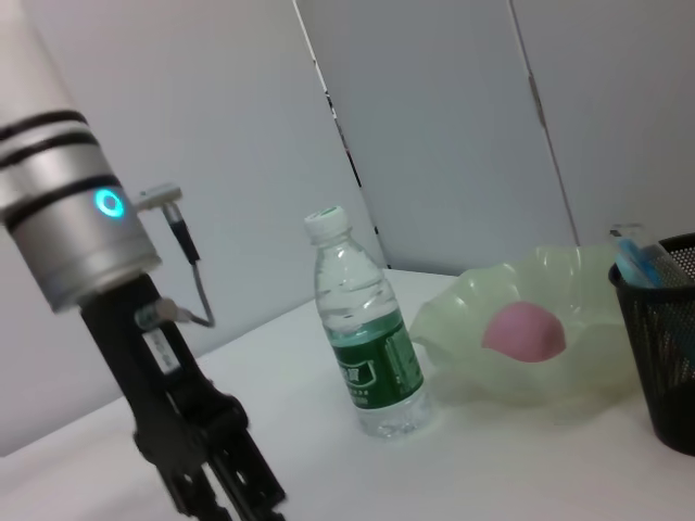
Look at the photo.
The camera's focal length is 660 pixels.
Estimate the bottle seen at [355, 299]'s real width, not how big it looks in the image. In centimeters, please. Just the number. 5.8
